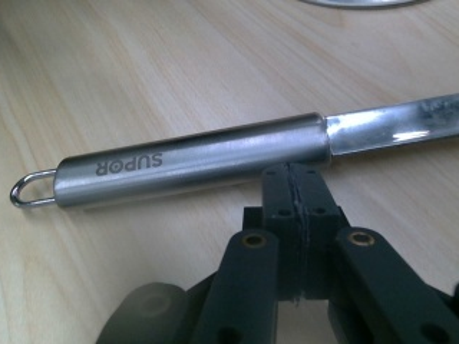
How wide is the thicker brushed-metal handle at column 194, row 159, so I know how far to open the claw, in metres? Roughly 0.020 m.
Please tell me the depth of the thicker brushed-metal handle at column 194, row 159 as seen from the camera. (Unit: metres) Roughly 0.111 m.
